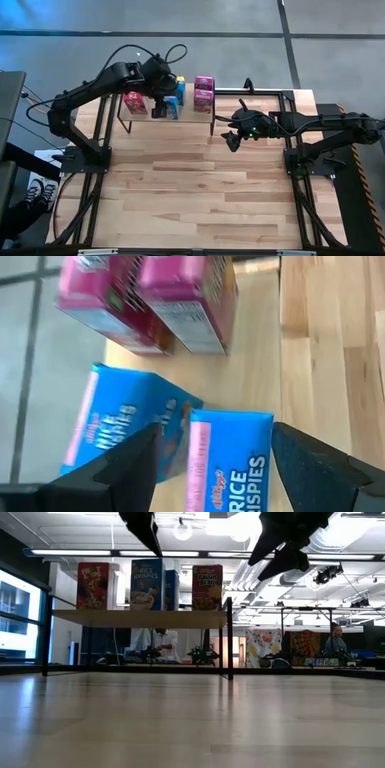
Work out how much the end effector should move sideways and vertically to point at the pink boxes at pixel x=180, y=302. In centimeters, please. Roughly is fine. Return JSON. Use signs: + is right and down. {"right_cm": -2, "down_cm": -5}
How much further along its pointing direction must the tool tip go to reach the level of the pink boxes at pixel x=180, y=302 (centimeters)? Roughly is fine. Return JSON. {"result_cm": 7}
